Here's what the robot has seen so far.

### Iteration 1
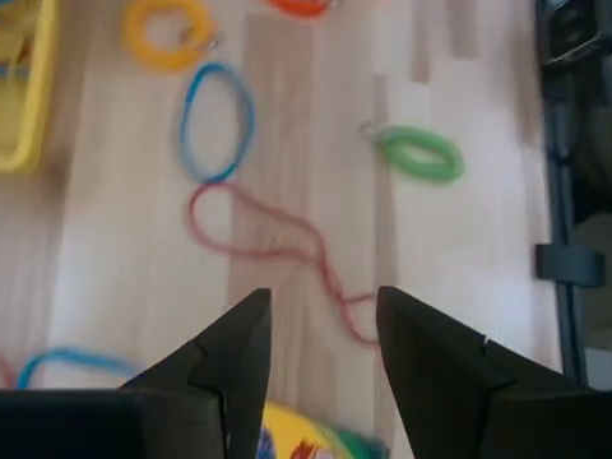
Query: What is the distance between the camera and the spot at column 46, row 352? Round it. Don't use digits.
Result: Twenty centimetres
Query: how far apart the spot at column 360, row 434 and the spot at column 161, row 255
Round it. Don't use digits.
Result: Fifteen centimetres
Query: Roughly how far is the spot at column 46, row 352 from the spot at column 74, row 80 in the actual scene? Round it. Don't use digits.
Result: Fifteen centimetres
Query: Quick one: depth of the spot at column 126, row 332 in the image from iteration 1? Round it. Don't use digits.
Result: Twenty-one centimetres
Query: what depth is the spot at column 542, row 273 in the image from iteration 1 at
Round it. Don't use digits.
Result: Twenty-nine centimetres

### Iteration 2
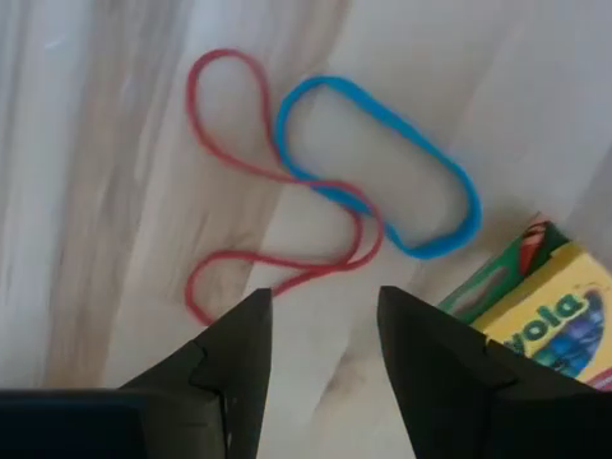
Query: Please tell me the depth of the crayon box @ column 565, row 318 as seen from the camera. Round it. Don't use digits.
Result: Thirteen centimetres

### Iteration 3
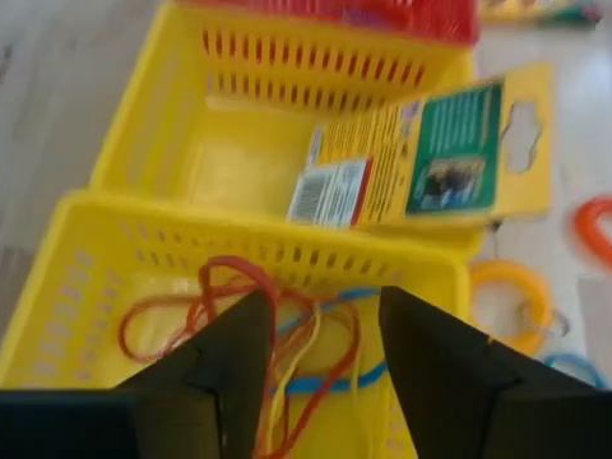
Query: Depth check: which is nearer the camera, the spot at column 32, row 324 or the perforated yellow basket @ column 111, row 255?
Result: The spot at column 32, row 324
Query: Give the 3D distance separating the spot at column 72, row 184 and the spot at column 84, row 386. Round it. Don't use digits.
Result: Eleven centimetres
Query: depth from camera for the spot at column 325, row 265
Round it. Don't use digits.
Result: Seventeen centimetres

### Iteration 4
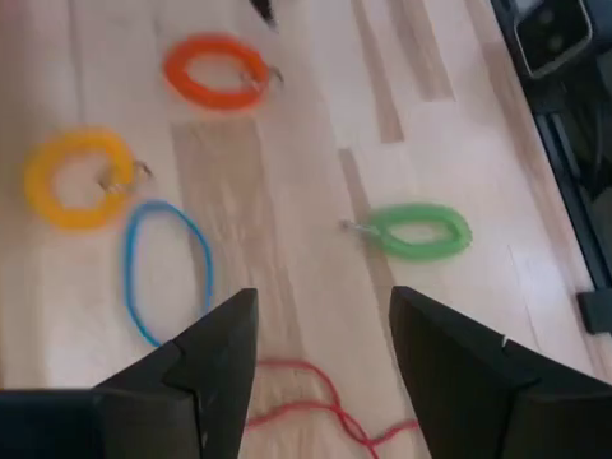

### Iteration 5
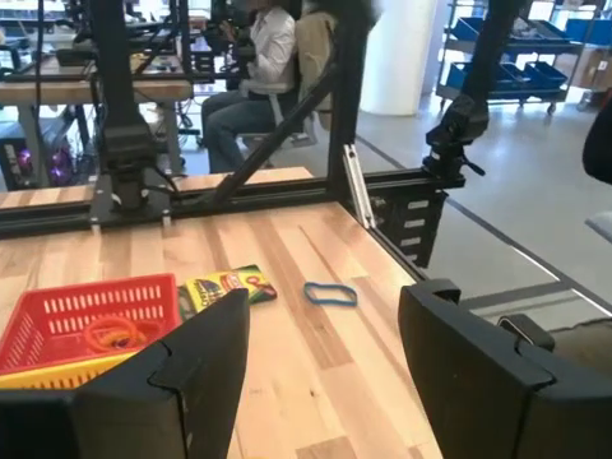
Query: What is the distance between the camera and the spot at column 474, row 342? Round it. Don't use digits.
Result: Seven centimetres
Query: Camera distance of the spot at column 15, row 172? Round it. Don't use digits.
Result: Two hundred twenty-one centimetres
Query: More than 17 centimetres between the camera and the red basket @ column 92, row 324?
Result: Yes
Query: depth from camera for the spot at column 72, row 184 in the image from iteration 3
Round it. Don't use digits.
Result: Twenty-two centimetres
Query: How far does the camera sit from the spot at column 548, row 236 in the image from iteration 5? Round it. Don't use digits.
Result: Two hundred forty-six centimetres
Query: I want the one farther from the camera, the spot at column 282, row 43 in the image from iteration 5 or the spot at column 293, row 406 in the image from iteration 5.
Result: The spot at column 282, row 43 in the image from iteration 5
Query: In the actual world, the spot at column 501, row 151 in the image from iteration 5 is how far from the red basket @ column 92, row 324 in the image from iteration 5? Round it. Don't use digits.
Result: Four hundred nine centimetres
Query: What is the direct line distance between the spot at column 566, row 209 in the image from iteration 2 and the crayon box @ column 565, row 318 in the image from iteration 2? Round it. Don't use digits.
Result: Three centimetres
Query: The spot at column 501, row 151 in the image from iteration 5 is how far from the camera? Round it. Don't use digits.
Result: Three hundred eighty-seven centimetres
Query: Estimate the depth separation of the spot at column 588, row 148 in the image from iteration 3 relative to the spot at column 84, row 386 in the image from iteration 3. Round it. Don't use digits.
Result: Nine centimetres
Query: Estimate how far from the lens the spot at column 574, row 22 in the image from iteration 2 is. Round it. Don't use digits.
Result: Twelve centimetres
